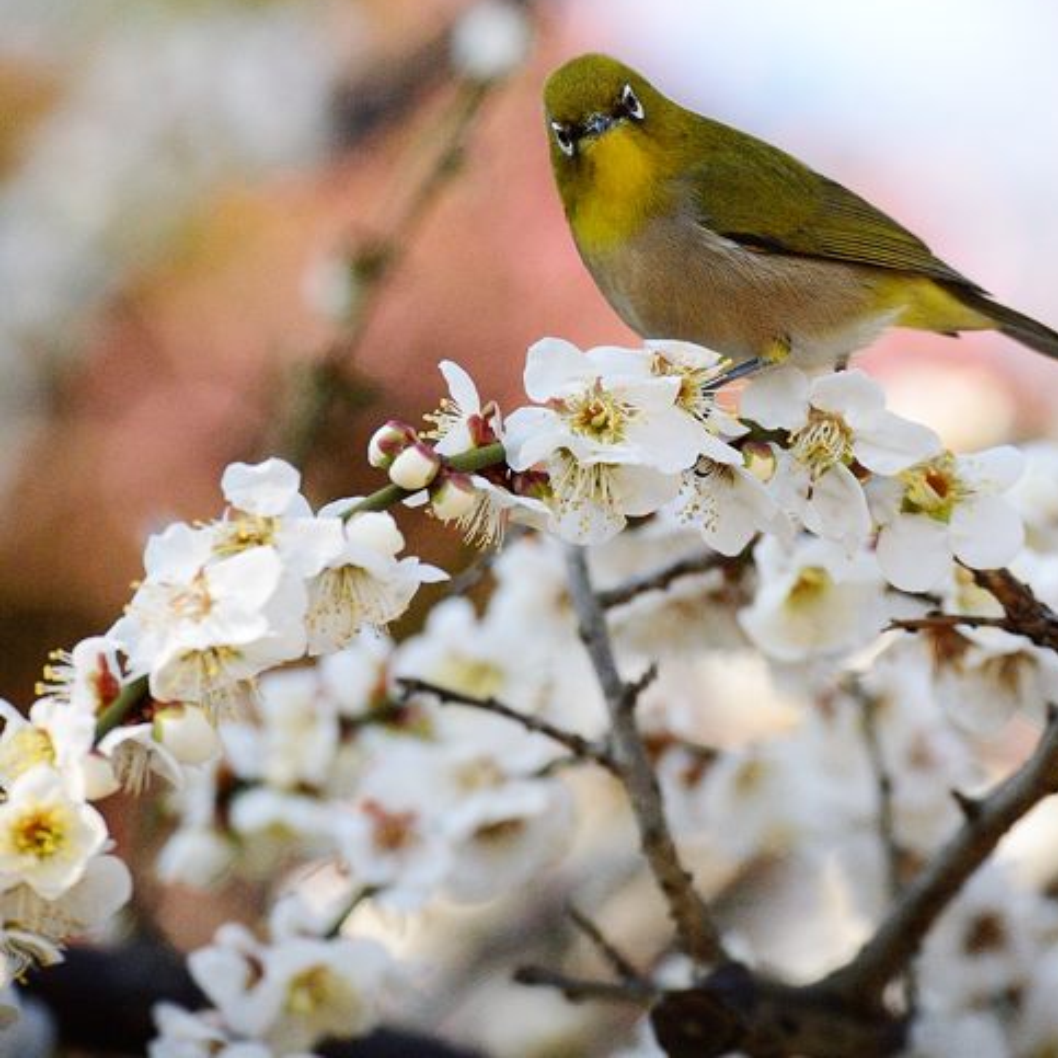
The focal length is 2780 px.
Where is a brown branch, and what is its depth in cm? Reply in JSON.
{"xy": [642, 776], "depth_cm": 48.8}
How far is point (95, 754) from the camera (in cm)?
41.9
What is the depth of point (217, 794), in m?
0.54
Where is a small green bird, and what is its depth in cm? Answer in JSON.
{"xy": [743, 235], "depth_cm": 58.0}
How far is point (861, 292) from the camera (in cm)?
58.6
